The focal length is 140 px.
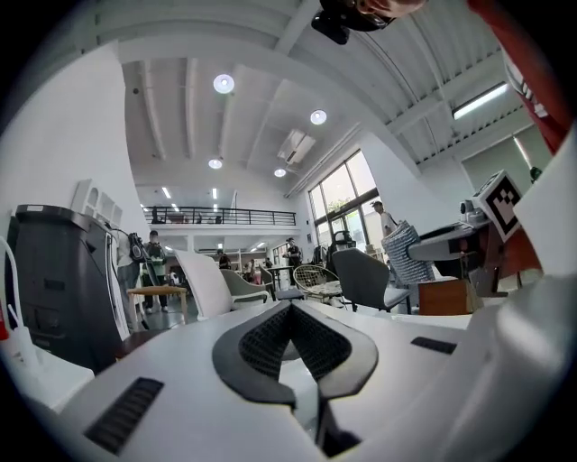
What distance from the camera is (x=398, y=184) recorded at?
2875 millimetres

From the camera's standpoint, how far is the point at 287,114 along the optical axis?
12.492 feet

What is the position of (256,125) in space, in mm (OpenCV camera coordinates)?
(-1169, -3932, 4176)

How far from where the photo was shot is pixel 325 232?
5.754 meters

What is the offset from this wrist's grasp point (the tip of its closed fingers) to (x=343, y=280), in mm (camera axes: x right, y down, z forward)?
(414, 306, 857)

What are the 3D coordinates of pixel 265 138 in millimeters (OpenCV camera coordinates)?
(-902, -3727, 4703)

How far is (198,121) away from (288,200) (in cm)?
526.8

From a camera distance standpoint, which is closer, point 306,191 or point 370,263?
point 370,263

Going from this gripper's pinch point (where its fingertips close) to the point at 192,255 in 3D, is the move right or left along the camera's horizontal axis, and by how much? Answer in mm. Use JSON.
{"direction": "left", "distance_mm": 535}

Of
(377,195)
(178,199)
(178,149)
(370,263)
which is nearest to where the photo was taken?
(370,263)

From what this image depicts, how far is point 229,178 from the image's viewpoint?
18.898 feet

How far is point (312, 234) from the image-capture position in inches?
238.65

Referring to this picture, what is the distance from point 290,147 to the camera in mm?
4353

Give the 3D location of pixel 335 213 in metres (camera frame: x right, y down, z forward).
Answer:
(1.855, -0.772, 5.149)

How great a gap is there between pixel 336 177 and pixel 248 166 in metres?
3.978

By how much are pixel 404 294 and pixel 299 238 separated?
603.4 centimetres

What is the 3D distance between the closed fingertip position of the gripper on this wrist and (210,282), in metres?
0.775

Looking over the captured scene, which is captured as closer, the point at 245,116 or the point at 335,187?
the point at 245,116

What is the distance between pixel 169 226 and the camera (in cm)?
431.0

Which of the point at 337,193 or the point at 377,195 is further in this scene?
the point at 337,193

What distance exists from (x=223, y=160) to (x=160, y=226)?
3.835 meters

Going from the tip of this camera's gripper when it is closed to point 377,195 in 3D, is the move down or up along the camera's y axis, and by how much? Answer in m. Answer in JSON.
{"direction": "up", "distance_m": 1.201}

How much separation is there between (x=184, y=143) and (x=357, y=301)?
711.4 cm

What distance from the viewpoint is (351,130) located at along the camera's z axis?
342.9 cm

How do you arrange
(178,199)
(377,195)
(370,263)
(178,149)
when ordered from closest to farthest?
(370,263) → (377,195) → (178,149) → (178,199)

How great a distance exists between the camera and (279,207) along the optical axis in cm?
678.5

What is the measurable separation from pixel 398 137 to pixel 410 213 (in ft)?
6.080
